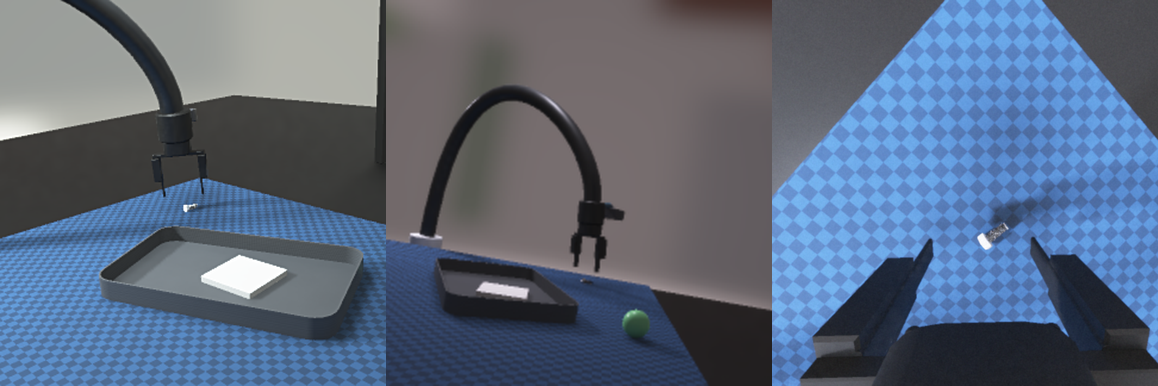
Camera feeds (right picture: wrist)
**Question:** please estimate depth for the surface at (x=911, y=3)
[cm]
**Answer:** Its depth is about 74.3 cm.

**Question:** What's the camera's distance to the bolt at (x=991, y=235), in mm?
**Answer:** Estimated at 150 mm.

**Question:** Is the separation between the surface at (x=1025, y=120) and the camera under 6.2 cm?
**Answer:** No.

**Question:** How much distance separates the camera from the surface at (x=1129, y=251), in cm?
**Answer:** Depth: 15.4 cm.

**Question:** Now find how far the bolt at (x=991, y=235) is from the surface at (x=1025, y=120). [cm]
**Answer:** That's roughly 10.1 cm.

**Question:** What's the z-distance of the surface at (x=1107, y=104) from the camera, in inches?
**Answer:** Around 5.5 in.

